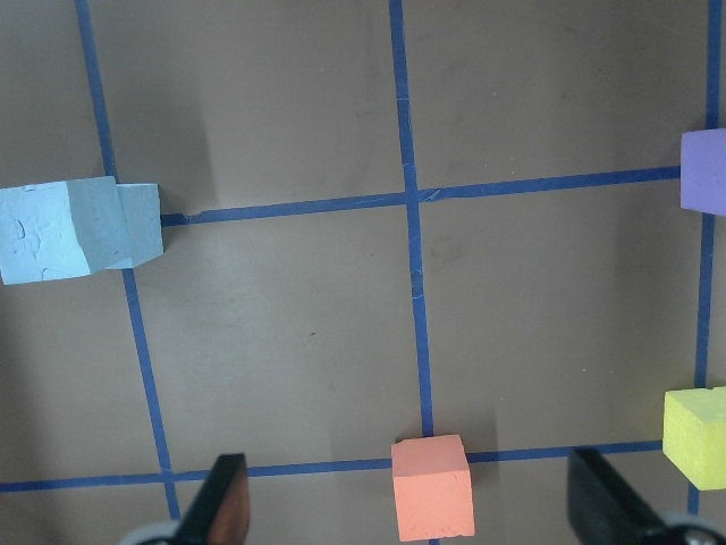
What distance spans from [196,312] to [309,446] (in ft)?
0.51

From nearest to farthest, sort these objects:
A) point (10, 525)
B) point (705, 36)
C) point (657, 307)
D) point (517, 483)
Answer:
1. point (705, 36)
2. point (657, 307)
3. point (517, 483)
4. point (10, 525)

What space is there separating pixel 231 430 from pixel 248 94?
0.956 ft

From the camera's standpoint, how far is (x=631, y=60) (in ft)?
1.31

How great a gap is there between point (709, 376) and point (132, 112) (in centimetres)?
52.9

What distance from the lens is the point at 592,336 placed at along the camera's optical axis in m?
0.45

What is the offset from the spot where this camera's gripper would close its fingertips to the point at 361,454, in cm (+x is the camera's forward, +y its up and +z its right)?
(31.8, -10.7, -1.5)

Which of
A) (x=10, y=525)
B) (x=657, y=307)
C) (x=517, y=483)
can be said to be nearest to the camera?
(x=657, y=307)

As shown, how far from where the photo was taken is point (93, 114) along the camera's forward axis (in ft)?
1.39

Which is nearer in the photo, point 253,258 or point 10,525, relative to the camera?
point 253,258

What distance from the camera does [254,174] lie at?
429mm

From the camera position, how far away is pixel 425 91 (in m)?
0.41

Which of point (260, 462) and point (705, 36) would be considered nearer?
point (705, 36)

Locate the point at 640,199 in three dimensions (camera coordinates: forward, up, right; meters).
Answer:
(0.421, 0.059, 0.219)

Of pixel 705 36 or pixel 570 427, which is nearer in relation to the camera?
pixel 705 36

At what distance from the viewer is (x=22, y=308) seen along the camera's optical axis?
0.46 meters

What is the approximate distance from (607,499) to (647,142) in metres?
0.37

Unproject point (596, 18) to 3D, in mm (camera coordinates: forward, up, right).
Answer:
(394, 190, 173)

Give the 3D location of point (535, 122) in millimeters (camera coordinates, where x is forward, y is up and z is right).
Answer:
(412, 117, 133)

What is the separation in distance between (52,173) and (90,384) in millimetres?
187

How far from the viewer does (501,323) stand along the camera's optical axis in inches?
17.60

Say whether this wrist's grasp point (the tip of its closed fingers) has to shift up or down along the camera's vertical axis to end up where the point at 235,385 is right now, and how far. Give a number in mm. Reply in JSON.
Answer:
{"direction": "down", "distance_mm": 42}

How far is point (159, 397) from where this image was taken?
47.4cm

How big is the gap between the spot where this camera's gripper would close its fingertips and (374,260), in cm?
28.8

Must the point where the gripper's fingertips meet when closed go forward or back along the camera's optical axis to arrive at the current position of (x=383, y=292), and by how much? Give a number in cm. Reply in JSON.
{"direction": "forward", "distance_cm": 28.5}

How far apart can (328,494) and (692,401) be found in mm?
324

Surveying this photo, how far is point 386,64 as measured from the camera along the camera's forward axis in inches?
16.01
